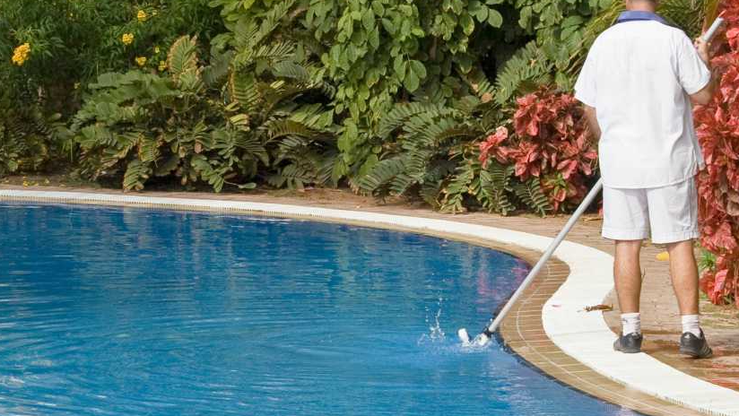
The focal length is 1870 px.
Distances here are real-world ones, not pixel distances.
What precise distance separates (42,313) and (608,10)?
22.0ft

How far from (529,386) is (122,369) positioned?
2047mm

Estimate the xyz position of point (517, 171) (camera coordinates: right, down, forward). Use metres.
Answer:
(1.33, -0.33, 16.85)

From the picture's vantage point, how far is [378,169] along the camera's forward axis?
18.0 m

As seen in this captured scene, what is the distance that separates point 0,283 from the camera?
12.6 metres

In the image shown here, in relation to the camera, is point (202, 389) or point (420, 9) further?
point (420, 9)

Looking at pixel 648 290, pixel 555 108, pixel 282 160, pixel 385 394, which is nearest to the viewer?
pixel 385 394

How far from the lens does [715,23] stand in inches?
376

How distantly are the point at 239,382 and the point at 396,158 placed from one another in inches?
359

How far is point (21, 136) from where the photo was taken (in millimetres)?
20803

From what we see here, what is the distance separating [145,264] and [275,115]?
5.94m

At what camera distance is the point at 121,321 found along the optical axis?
36.0 feet

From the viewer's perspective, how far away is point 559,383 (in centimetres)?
894

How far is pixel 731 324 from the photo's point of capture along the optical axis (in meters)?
10.6

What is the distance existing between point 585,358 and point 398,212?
26.5ft

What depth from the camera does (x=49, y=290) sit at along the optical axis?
1233 cm

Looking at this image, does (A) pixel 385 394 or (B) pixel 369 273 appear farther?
(B) pixel 369 273

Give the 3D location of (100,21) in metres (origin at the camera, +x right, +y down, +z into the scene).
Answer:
(-2.98, -2.07, 20.85)

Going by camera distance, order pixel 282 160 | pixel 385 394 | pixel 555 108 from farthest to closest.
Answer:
pixel 282 160 > pixel 555 108 > pixel 385 394

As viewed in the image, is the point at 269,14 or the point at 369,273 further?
the point at 269,14

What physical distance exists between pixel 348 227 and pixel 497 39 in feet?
11.2

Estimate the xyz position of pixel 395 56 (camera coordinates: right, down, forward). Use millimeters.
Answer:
(260, -1495, 18455)

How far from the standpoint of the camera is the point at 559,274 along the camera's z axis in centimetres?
1273
